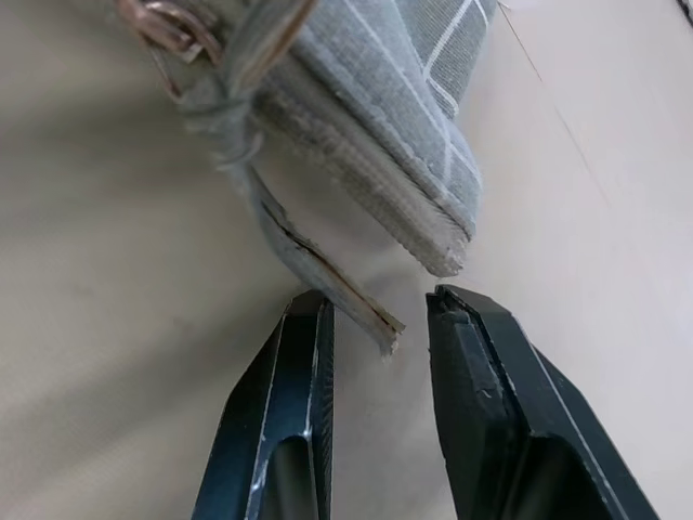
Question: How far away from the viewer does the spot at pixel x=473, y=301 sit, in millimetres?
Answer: Approx. 83 millimetres.

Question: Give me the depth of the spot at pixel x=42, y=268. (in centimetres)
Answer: Approx. 7.7 centimetres.

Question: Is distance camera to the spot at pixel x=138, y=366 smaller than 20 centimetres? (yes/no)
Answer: Yes.

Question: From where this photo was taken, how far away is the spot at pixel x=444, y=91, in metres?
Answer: Approx. 0.113 metres.

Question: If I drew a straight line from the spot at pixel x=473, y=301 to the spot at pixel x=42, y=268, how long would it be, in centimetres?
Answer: Approx. 8.1 centimetres.

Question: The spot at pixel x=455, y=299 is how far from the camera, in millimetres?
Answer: Approx. 86 millimetres.

